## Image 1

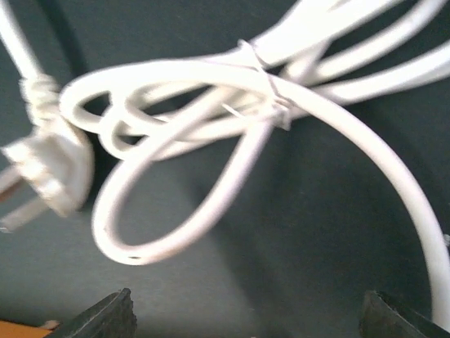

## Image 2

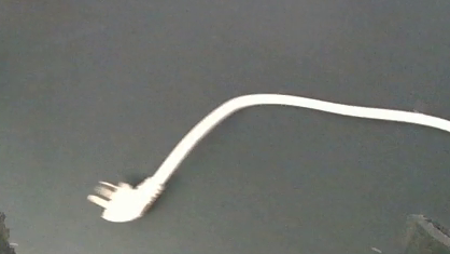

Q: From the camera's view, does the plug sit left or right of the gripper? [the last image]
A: left
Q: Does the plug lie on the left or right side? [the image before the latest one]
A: left
